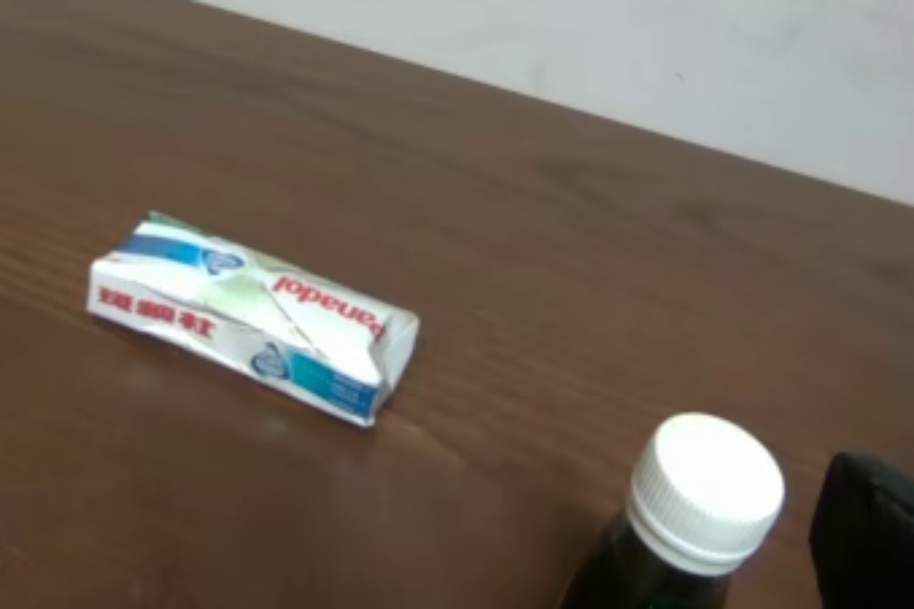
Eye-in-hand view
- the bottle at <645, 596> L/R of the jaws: Right
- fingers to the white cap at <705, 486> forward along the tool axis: 2.6 in
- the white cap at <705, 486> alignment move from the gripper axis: 2.7 in to the right, then 2.5 in down
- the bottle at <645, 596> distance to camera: 7.5 in
